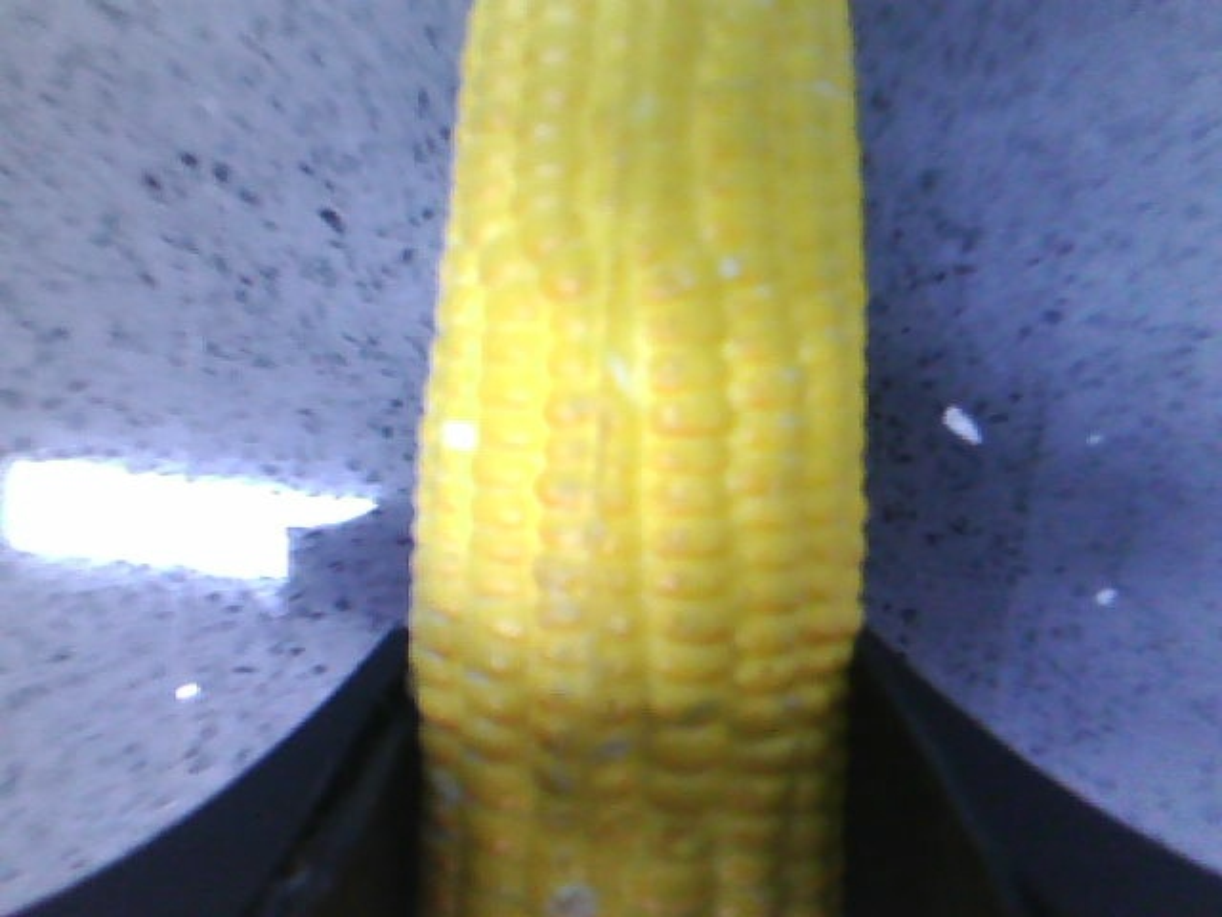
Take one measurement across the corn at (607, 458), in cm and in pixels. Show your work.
Actual span ≈ 4.2 cm
Edges: (421, 458), (860, 458)
Span in pixels = 860 − 421 = 439 px
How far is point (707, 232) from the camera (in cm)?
8.4
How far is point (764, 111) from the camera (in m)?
0.087
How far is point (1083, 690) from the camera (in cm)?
16.5
